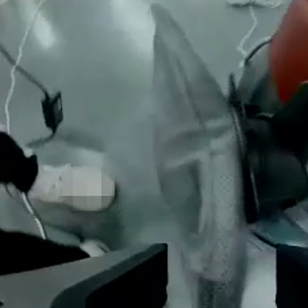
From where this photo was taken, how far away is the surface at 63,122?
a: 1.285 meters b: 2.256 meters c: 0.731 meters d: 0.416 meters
c

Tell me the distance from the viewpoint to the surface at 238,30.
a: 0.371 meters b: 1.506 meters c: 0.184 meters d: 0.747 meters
d

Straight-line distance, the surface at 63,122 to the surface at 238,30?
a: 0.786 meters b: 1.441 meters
a

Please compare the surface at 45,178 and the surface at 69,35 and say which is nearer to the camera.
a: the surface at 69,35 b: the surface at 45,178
b

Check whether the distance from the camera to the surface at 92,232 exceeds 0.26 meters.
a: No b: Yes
b

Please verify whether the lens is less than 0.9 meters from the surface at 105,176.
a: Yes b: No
a

